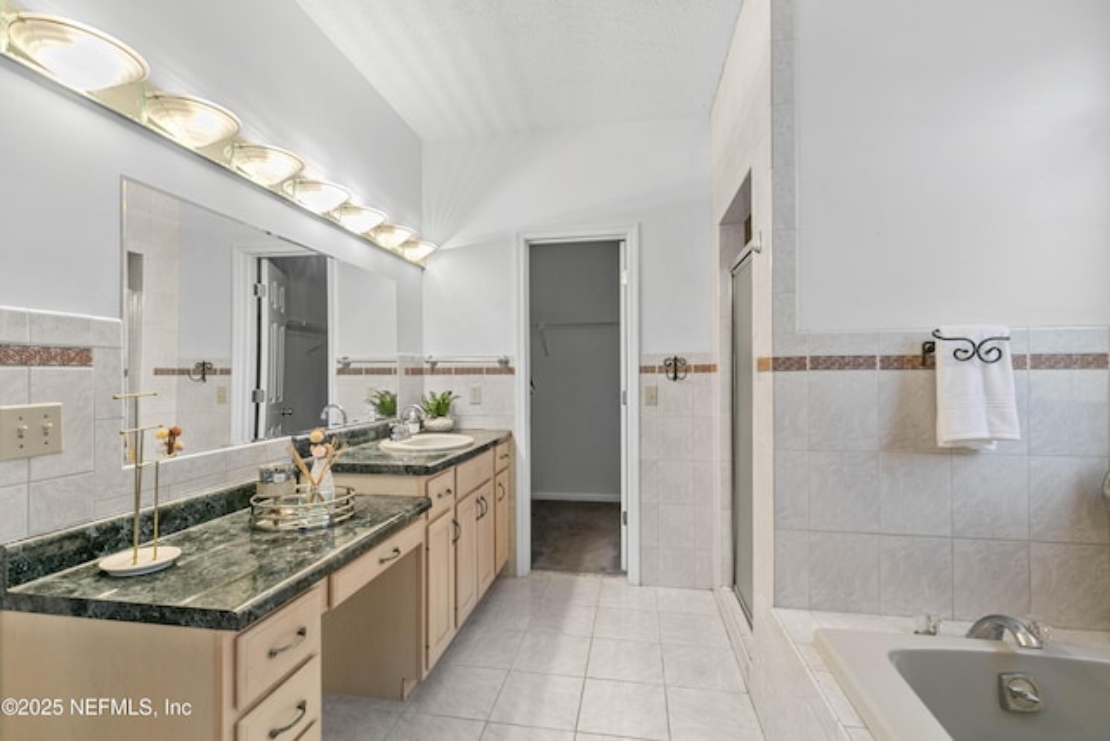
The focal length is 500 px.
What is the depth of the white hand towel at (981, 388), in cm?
150.9
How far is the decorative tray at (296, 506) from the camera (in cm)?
142.2
